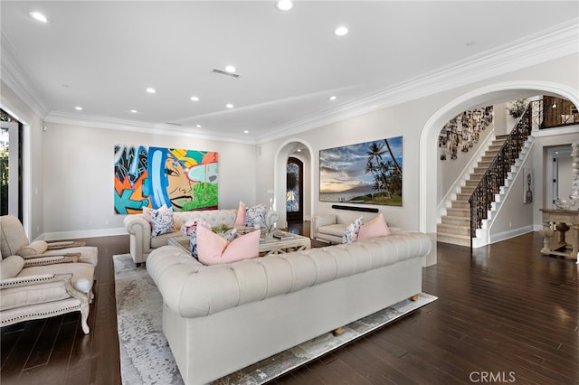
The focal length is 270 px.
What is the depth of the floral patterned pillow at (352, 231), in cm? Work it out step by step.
Opposite edges: (358, 217), (348, 243)
Real span: about 35.2 cm
Apparent span = sqrt((358 - 348)^2 + (243 - 217)^2) = 28 px
Depth = focal length * real span / apparent span = 270 * 35.2 / 28 = 339.4 cm
